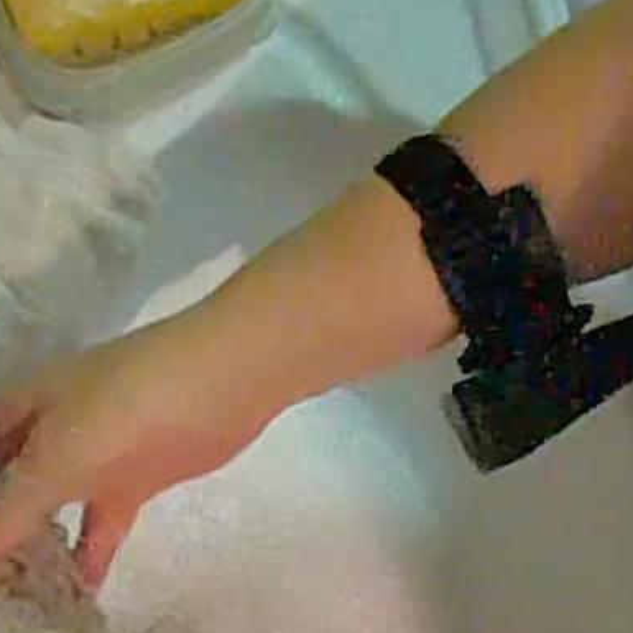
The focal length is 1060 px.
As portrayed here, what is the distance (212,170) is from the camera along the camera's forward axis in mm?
477

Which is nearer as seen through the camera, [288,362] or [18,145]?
[288,362]

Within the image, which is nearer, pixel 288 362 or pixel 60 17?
pixel 288 362

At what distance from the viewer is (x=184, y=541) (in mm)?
491

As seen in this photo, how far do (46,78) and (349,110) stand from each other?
0.140 m

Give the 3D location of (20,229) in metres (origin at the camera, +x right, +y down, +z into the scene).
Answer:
(-0.123, -0.036, 0.431)

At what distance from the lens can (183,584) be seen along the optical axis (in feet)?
1.616

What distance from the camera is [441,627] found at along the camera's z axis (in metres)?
0.494

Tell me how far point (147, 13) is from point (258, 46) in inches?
2.11

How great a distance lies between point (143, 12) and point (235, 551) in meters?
0.249

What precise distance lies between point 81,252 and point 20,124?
63mm

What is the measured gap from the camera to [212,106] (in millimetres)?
478

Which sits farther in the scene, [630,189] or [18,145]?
[18,145]

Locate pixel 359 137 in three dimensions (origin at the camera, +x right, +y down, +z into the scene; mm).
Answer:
(20, -84, 496)

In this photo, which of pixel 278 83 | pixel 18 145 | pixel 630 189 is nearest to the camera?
pixel 630 189

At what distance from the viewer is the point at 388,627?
496mm

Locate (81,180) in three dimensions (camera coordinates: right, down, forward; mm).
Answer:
(-101, -59, 448)

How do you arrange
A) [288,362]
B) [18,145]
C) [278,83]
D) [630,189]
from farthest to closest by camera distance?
[278,83] → [18,145] → [288,362] → [630,189]

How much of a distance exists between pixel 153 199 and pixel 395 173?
16.4 cm

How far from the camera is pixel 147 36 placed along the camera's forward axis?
0.469m

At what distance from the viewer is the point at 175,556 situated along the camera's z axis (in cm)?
49.1

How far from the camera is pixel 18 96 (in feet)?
1.490

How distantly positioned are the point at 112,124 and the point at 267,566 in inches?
8.35
